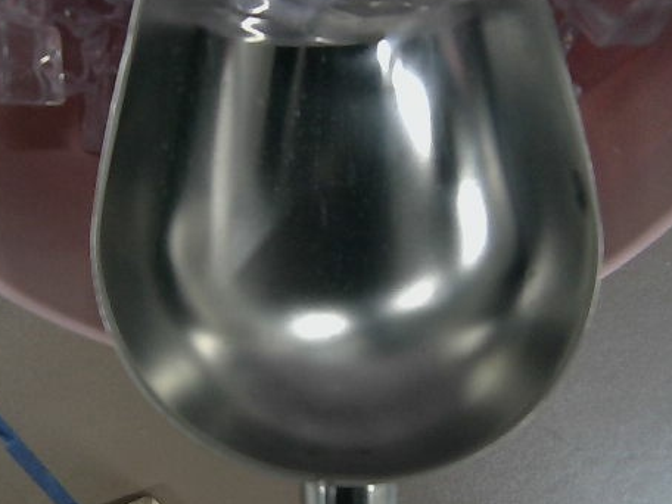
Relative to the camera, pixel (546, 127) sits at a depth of 5.8 inches.
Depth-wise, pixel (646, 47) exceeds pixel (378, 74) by 0.9 inches.
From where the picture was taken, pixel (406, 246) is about 5.5 inches away.
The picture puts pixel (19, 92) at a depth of 6.2 inches.
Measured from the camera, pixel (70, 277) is 6.2 inches away.
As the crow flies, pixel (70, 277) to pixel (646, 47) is 5.8 inches.
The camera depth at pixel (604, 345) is 11.8 inches.
